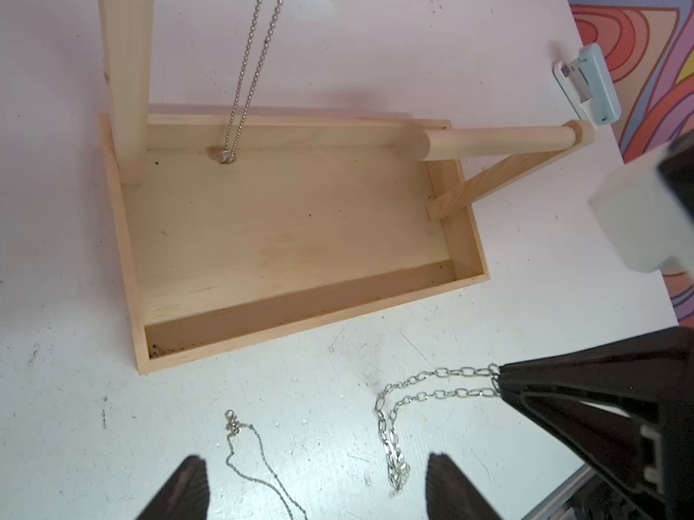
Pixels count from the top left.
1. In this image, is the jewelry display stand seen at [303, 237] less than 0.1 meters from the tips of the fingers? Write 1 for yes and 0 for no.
0
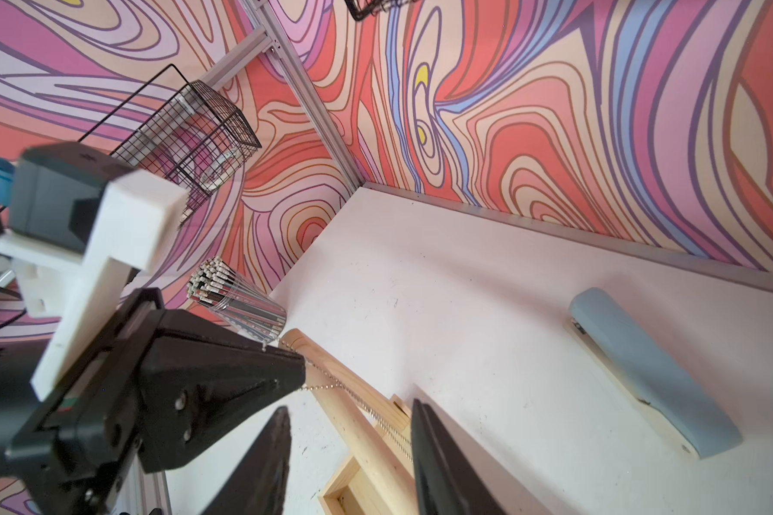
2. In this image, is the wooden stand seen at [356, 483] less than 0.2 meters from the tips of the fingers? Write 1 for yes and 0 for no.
0
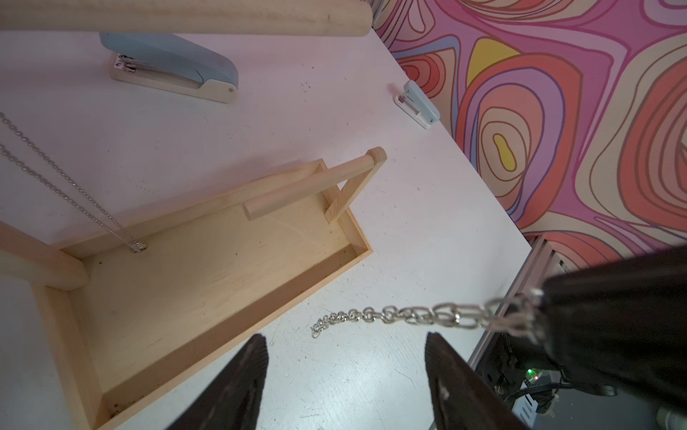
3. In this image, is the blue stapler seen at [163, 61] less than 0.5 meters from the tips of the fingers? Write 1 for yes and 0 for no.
1
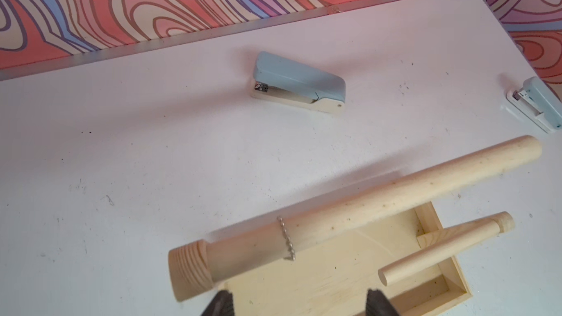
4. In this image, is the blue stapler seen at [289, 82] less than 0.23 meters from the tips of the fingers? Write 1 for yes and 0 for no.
0
